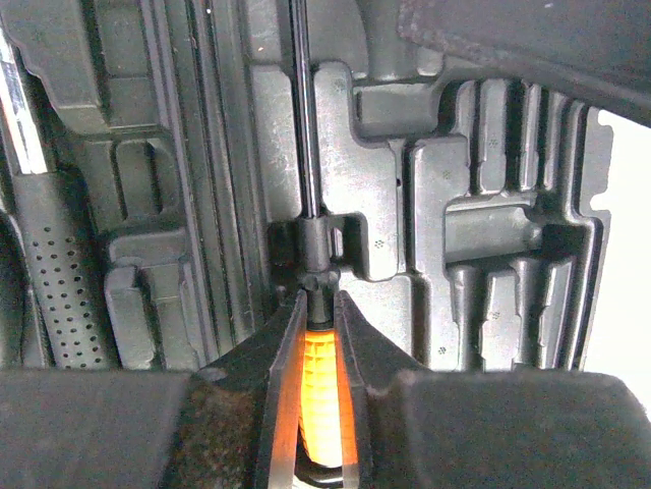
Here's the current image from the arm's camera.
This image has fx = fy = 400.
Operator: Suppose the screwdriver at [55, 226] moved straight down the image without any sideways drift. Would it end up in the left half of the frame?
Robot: yes
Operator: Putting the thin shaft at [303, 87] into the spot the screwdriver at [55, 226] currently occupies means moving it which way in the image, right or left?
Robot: left
